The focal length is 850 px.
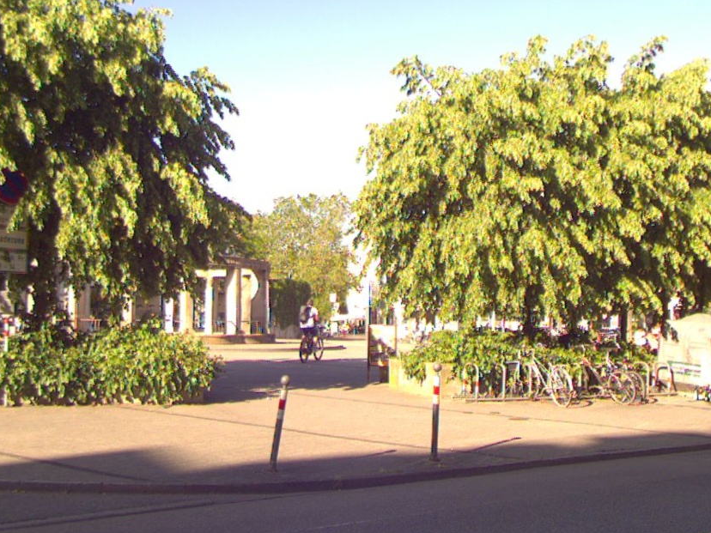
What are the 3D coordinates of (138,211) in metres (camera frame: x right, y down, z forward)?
(-3.53, -0.86, 13.68)

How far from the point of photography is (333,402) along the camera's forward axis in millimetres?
14073

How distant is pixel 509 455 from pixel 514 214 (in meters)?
7.48

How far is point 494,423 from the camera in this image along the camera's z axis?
1210 centimetres

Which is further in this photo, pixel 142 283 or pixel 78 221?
pixel 142 283

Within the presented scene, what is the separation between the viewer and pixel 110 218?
14.0 metres

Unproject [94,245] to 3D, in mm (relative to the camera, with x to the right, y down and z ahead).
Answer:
(-4250, -332, 13571)

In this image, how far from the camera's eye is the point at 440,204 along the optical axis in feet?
55.3

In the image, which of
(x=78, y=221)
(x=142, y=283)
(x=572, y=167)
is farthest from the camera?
(x=572, y=167)

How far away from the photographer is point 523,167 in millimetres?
16221

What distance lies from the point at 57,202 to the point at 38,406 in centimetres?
304

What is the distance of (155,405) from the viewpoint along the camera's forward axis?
12971 mm

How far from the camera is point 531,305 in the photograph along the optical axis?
1820cm

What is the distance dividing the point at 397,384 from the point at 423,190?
425cm

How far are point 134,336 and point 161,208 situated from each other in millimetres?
2141

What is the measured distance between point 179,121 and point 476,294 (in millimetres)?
6281

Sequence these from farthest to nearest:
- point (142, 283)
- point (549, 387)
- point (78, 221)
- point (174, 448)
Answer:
point (549, 387) > point (142, 283) > point (78, 221) > point (174, 448)

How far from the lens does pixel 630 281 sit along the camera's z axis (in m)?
17.0

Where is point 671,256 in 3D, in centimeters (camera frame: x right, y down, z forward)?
(643, -18, 1758)

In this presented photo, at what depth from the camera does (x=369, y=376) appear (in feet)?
61.8

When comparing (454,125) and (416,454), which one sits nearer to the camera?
(416,454)

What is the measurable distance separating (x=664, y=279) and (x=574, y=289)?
9.48 ft

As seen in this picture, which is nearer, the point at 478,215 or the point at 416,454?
the point at 416,454
